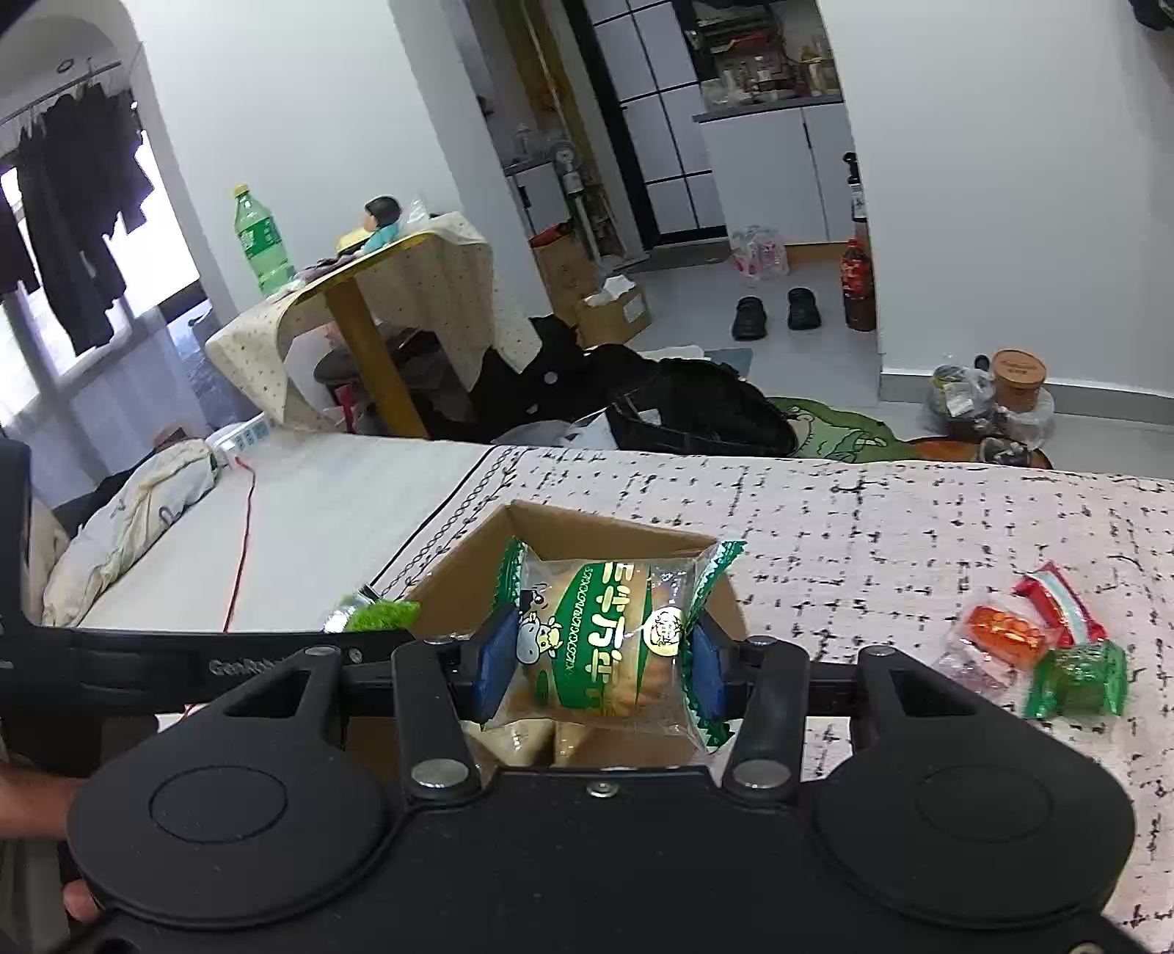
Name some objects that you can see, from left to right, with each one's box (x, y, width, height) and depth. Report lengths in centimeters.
1. white power strip: [205, 414, 66, 54], 94.3 cm
2. green plastic bottle: [234, 185, 62, 111], 78.4 cm
3. cardboard box: [407, 501, 340, 266], 32.4 cm
4. cardboard box: [533, 235, 66, 92], 193.5 cm
5. cardboard box: [577, 285, 75, 63], 194.1 cm
6. black bag: [607, 359, 190, 98], 110.7 cm
7. black shoe: [732, 296, 36, 45], 170.1 cm
8. black shoe: [788, 288, 34, 43], 165.2 cm
9. orange wrapped snack: [964, 605, 85, 65], 22.3 cm
10. brown lidded jar: [991, 349, 56, 63], 89.8 cm

